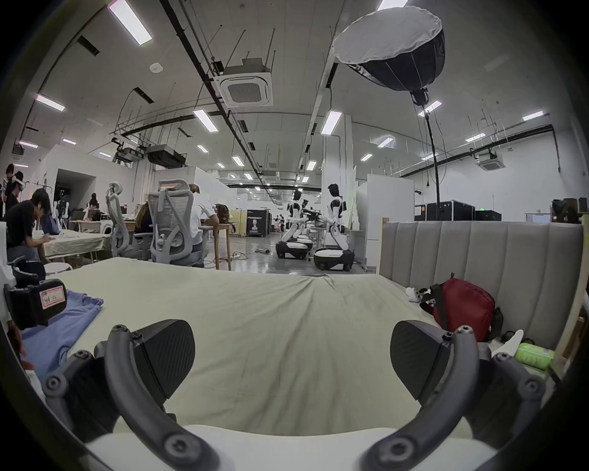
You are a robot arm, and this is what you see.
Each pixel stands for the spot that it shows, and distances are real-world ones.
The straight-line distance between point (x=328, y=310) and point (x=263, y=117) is seven hundred seven centimetres.
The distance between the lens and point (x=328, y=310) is fifty-nine centimetres.
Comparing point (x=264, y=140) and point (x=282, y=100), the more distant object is point (x=264, y=140).
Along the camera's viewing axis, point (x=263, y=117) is five hundred sixty-six centimetres out.
